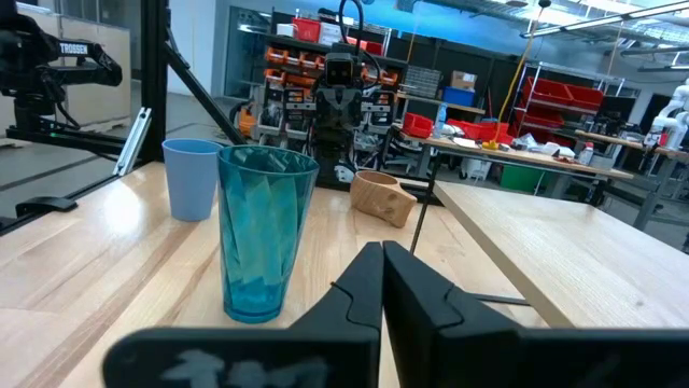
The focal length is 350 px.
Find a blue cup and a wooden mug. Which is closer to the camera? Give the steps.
Blue cup: pixel (190, 154), depth ≈ 45.9 cm
Wooden mug: pixel (381, 199), depth ≈ 63.0 cm
Depths: 45.9 < 63.0
Closer: blue cup
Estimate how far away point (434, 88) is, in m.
4.478
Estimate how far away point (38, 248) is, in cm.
38.2
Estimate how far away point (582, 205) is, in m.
0.400
